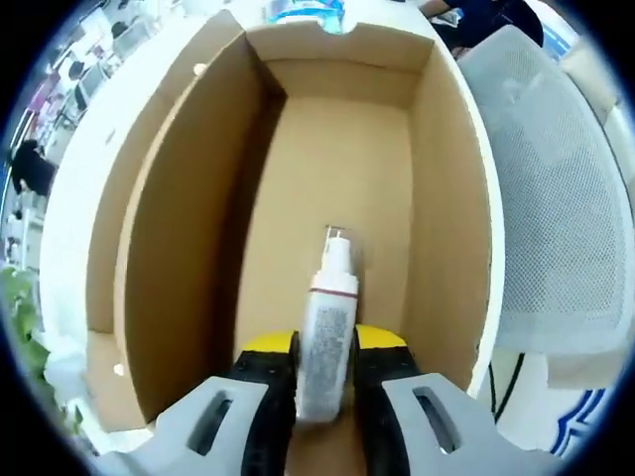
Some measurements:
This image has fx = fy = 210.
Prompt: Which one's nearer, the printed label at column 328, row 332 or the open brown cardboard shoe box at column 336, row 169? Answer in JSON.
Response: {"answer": "printed label"}

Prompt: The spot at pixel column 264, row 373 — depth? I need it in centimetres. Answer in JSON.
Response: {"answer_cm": 6.4}

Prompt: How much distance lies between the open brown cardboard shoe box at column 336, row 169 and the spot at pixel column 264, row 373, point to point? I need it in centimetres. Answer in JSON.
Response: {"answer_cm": 15.0}

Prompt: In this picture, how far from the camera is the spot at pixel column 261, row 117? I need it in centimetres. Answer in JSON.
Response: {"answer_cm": 17.5}

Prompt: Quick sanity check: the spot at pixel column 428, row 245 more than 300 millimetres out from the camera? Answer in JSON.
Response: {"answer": false}

